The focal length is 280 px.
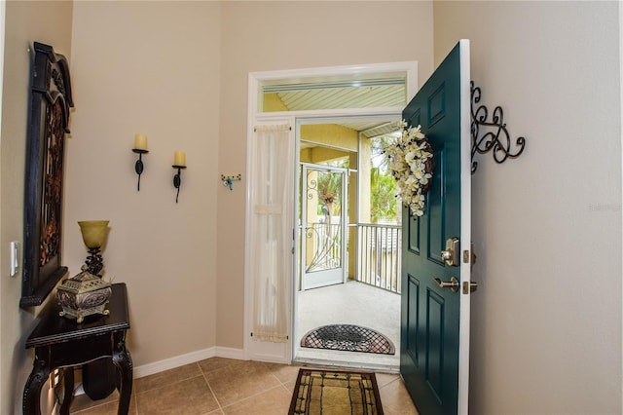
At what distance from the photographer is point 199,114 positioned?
2506 mm

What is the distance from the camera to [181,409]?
1.89m

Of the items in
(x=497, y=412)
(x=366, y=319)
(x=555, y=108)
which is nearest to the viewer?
(x=555, y=108)

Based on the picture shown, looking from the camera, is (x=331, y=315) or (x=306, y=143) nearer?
(x=331, y=315)

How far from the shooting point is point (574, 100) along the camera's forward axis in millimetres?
910

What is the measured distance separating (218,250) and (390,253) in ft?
10.7

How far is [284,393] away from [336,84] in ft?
8.49

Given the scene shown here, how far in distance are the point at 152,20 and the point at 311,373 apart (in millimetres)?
3177

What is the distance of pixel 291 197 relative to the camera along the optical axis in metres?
2.47

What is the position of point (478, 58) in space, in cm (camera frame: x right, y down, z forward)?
(91, -81, 152)

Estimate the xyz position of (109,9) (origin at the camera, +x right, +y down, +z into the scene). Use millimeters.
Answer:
(-1506, -1477, 2070)

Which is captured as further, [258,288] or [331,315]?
[331,315]

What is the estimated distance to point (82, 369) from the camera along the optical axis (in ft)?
6.47

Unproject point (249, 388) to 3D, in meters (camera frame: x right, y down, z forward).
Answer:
(-0.47, 1.38, 2.12)

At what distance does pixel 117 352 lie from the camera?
1.39m

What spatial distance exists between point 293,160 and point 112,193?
143 centimetres

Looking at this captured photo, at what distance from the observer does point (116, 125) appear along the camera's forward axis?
6.93ft

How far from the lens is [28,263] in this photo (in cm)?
120

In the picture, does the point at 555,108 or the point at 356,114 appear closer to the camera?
the point at 555,108

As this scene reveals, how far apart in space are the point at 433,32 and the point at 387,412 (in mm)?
2891

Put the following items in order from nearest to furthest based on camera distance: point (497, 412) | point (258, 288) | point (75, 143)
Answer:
point (497, 412), point (75, 143), point (258, 288)

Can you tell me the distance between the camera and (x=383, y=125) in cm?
511

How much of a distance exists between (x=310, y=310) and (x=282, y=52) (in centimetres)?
310
